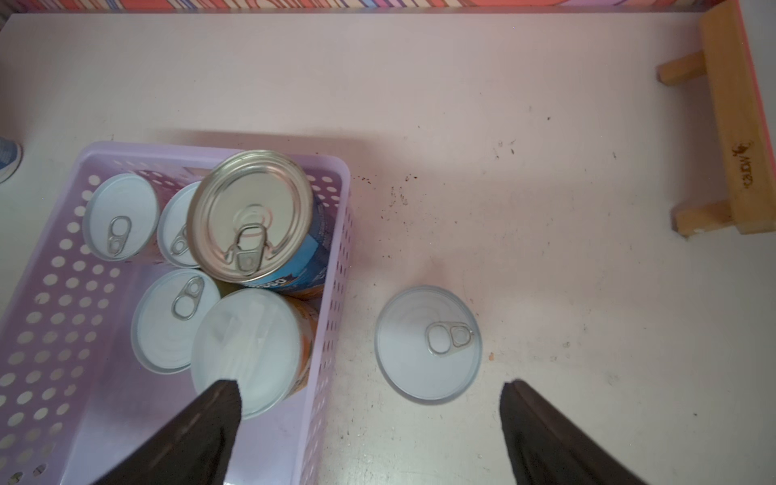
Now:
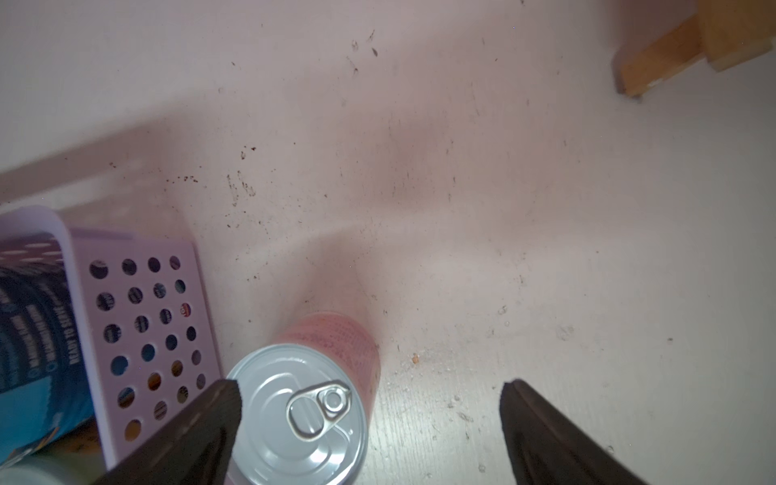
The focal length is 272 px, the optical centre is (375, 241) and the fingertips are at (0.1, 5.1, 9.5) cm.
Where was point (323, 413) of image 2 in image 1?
[451, 342]
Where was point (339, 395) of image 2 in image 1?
[465, 334]
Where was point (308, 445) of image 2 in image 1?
[433, 360]
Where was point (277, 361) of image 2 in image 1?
[427, 297]
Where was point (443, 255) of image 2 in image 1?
[529, 291]
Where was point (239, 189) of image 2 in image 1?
[397, 198]
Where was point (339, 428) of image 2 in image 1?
[458, 356]
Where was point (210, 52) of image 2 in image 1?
[405, 115]
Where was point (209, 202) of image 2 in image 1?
[373, 198]
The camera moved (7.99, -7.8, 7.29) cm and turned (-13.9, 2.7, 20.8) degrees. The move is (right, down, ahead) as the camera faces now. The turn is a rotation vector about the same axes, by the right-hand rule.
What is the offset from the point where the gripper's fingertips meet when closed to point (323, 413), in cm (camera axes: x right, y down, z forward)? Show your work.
Match in image 1: (451, 342)
Lens distortion: small
Without the rotation = (451, 342) rotated by (13.9, -2.7, -20.8) degrees = (452, 244)
Parallax in y = 244 − 413 = -169 px
Pixels from centre = 244 − 241 = 3 px
Depth = (focal length × move down − pixels from centre × move ahead) / parallax = (272 × (-7.8) − 3 × 7.29) / (-169) = (-2121.6 − 21.87) / (-169) = -2143.47 / (-169) = 12.7 cm
Right of the camera ≈ -2.4 cm
Down from the camera ≈ 7.5 cm
Offset = (right, down, depth) − fingertips = (-2.4, 7.5, 12.7) − (0.1, 5.1, 9.5) = (-2.5, 2.4, 3.2) cm
If I closed now, would that point be between the fingertips? no
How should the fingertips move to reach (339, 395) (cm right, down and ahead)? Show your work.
Match in image 1: (465, 334)
Lens distortion: small
Without the rotation = (465, 334) rotated by (13.9, -2.7, -20.8) degrees = (462, 232)
Parallax in y = 232 − 395 = -163 px
Pixels from centre = 232 − 241 = -9 px
Depth = (focal length × move down − pixels from centre × move ahead) / parallax = (272 × (-7.8) − (-9) × 7.29) / (-163) = (-2121.6 − (-65.61)) / (-163) = -2055.99 / (-163) = 12.6 cm
Right of the camera ≈ -1.6 cm
Down from the camera ≈ 6.7 cm
Offset = (right, down, depth) − fingertips = (-1.6, 6.7, 12.6) − (0.1, 5.1, 9.5) = (-1.7, 1.6, 3.1) cm
If I closed now, would that point be between the fingertips? no
